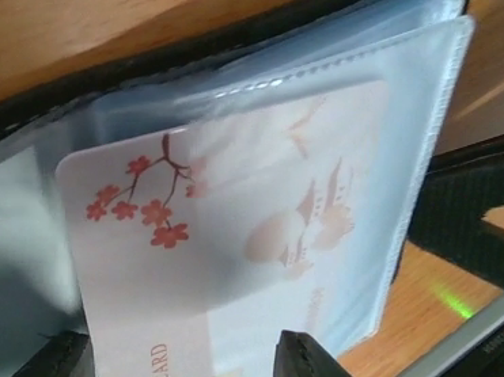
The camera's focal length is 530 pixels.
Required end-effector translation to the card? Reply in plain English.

0.004 meters to the right, 0.025 meters up and 0.005 meters forward in the hand's frame.

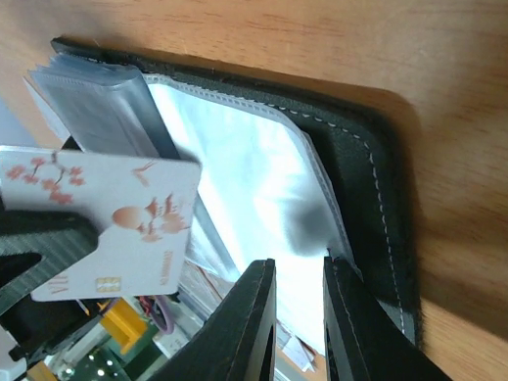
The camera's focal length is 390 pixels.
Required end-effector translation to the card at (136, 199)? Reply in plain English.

0.052 meters to the left, 0.003 meters up and 0.030 meters forward in the hand's frame.

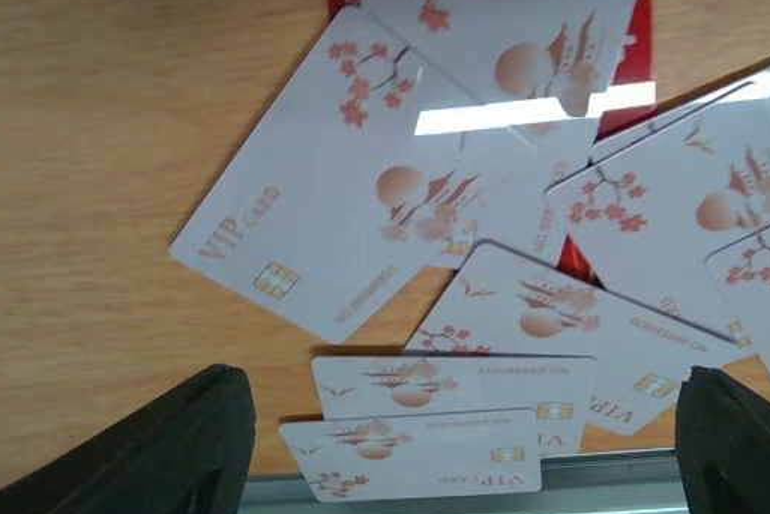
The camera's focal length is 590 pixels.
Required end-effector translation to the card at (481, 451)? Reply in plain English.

0.005 meters to the right, 0.098 meters down and 0.072 meters forward in the hand's frame.

